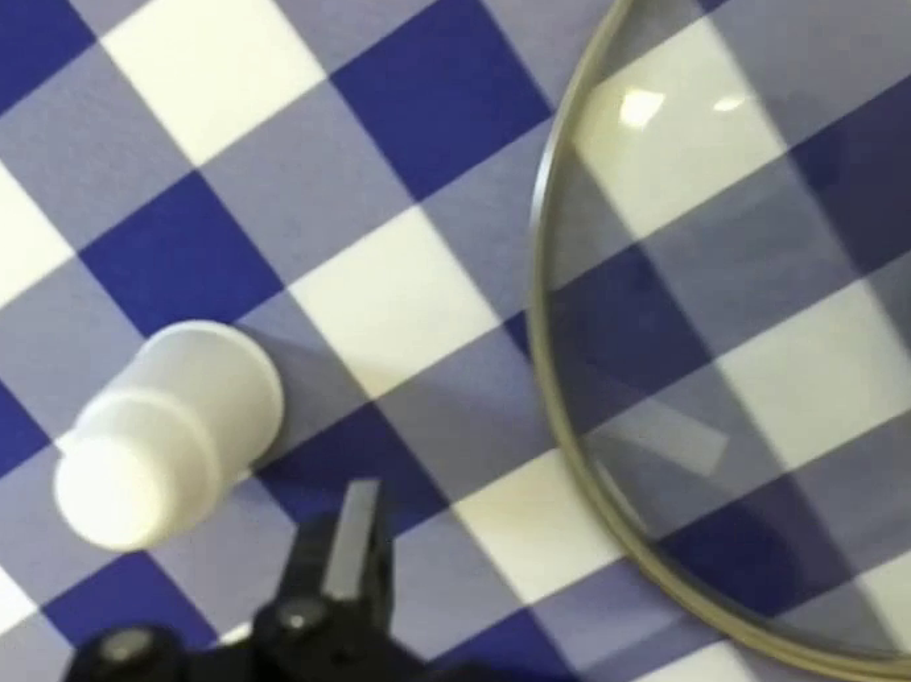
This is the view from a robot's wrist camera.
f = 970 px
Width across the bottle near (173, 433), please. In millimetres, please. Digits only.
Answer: 41
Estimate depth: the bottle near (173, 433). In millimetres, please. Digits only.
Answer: 231
